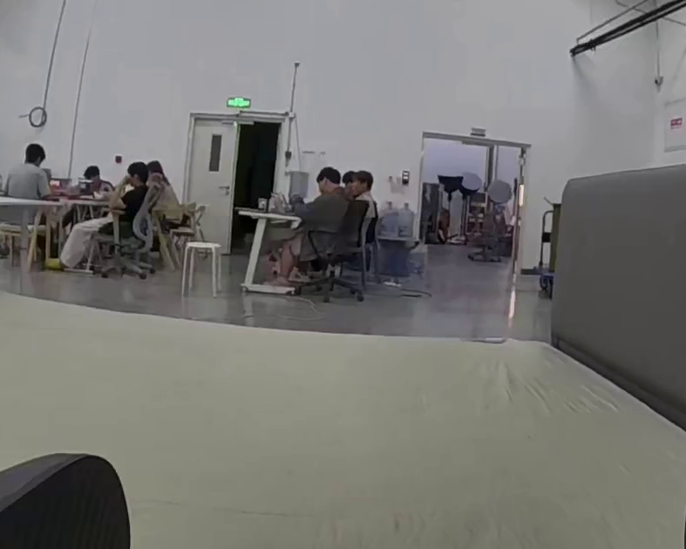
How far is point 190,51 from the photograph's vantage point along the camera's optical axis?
6820 mm

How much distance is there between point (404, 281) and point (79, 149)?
17.447 feet

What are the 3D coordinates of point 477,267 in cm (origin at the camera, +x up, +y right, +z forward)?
(8.3, 206.2, 745.2)

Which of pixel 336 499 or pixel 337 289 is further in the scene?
pixel 337 289

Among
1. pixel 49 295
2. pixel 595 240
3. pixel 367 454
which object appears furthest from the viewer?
pixel 49 295

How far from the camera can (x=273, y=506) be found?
1.879ft

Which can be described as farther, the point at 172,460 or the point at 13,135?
the point at 13,135

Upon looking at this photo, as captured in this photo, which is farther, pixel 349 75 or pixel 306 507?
pixel 349 75

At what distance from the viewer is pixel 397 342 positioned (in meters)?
1.388

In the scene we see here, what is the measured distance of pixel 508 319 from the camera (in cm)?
432.8

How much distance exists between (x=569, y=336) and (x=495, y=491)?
80.5cm

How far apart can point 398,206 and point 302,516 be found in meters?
6.834

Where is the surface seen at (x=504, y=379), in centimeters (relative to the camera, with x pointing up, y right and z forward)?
(-24.8, 36.4, 108.6)

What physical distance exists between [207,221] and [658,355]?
22.863 feet

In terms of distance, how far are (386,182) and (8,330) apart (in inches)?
254.37

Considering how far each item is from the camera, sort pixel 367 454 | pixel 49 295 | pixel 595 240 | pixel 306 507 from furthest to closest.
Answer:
pixel 49 295
pixel 595 240
pixel 367 454
pixel 306 507

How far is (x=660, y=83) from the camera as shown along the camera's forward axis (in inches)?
271.35

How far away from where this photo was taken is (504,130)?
7.120 m

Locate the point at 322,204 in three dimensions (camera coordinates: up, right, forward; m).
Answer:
(0.623, -0.184, 4.401)

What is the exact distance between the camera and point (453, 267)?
7350 millimetres

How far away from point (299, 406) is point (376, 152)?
6583 mm

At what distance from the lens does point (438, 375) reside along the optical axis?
1128 mm

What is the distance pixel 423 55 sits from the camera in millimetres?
6939
